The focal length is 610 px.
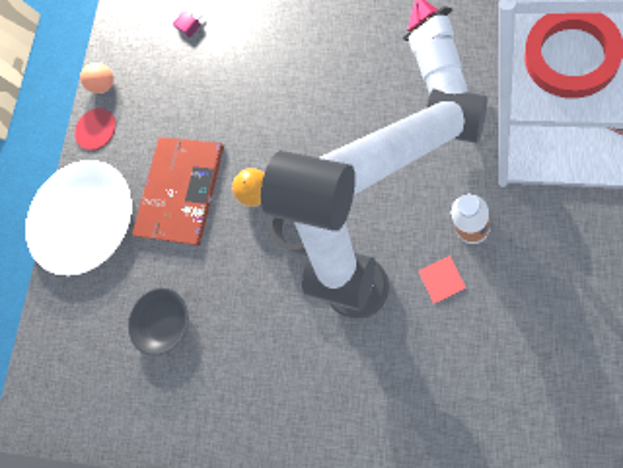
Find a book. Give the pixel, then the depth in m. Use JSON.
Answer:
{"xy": [178, 190], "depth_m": 1.137}

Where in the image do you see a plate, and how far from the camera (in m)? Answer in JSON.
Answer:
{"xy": [78, 217], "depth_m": 1.197}

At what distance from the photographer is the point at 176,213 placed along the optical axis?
1.128 metres

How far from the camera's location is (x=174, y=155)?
115.4 cm

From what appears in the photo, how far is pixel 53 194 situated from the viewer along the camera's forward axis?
3.979 feet

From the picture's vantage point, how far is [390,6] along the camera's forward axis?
1.107 meters

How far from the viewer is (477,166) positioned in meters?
1.003

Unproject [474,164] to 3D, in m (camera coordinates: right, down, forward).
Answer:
(0.273, -0.115, 1.005)

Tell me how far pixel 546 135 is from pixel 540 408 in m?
0.416

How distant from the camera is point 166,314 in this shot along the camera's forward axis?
1.106 meters

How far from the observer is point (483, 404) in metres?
0.934

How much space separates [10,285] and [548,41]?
1.820m

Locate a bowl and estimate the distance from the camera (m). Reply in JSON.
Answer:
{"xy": [158, 322], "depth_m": 1.107}

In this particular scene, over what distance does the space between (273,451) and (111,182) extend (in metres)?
0.561

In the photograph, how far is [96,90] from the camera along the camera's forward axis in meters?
1.210

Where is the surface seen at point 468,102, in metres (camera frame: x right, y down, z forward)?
(0.238, -0.198, 0.899)
